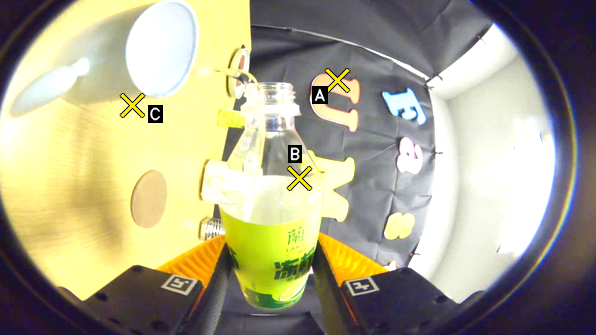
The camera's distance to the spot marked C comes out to 6.6 inches.
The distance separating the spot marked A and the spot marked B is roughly 36.3 inches.
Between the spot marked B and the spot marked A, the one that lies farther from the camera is the spot marked A.
